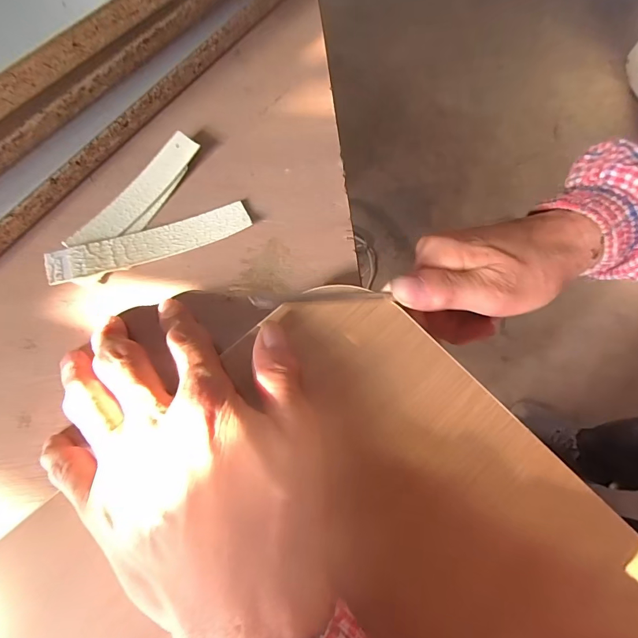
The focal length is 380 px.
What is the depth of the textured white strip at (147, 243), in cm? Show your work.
Opposite edges: (45, 272), (251, 217)
Physical size ≈ 13.9 cm
Size in the image = √((251 - 45)² + (272 - 217)²) = 213 px
Depth = focal length × physical size / size in the image = 380 × 13.9 / 213 = 24.8 cm
